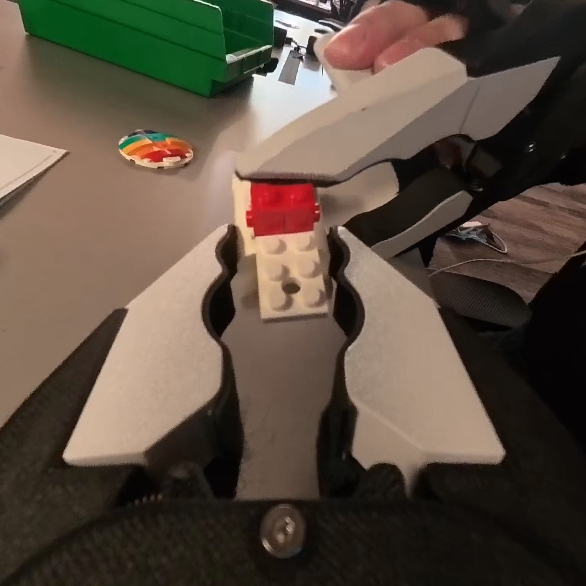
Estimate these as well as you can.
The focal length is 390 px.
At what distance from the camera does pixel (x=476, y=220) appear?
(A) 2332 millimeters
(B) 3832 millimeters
A

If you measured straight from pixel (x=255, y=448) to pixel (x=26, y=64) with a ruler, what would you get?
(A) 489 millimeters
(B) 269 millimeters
A

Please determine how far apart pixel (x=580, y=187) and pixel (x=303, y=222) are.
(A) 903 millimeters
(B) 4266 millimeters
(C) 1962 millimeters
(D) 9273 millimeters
B

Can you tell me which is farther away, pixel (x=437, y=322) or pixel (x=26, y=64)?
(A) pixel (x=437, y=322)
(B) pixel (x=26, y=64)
B

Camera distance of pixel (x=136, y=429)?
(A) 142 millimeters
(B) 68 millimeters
B

